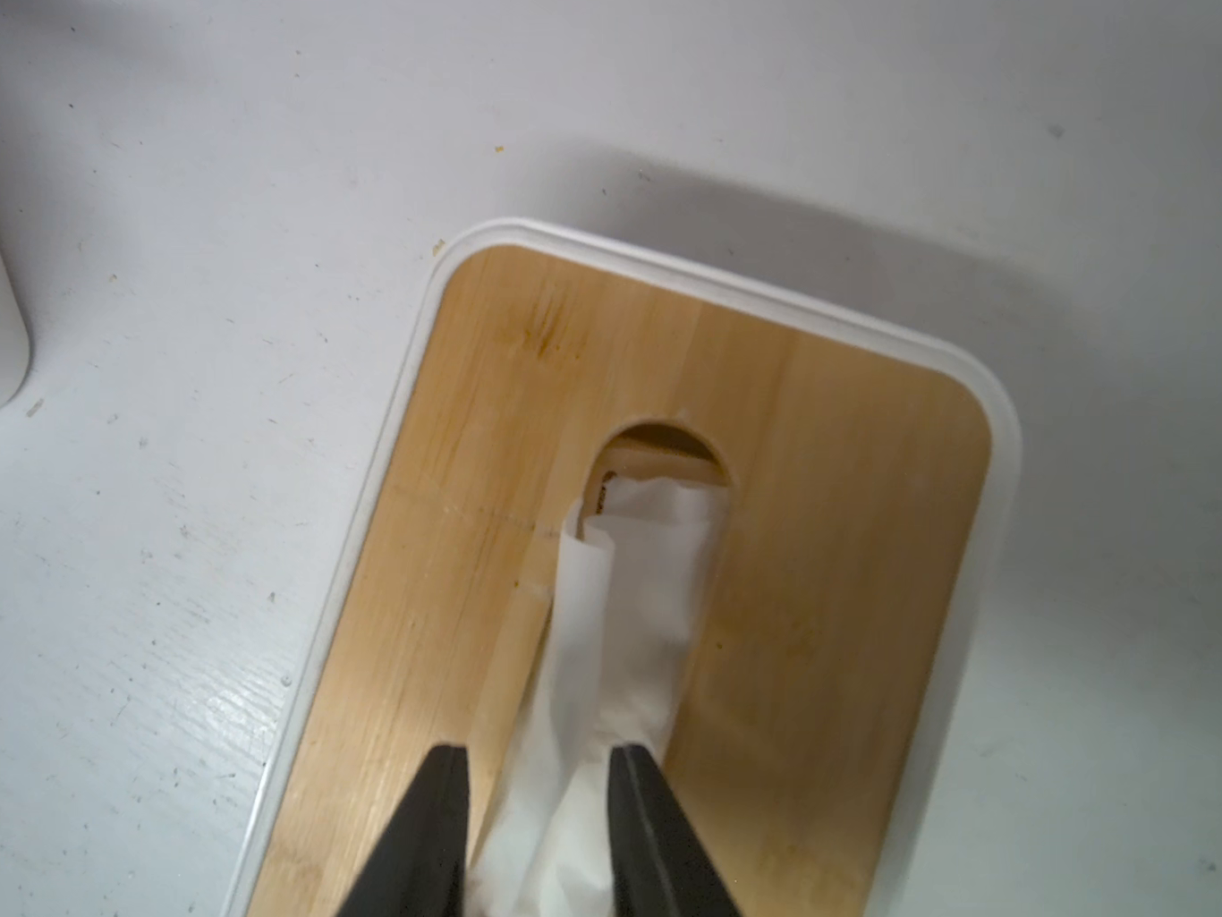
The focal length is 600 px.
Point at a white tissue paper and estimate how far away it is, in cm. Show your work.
Position in the image: (561, 916)
Opposite edges: (529, 711), (664, 748)
Span in pixels = √((664 - 529)² + (748 - 711)²) = 140 px
Physical span ≈ 2.7 cm
Distance from the camera = focal length · physical span / span in pixels = 600 · 2.7 / 140 = 11.6 cm
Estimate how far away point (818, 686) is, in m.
0.116
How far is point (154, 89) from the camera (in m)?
0.209
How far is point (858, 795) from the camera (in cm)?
11.4
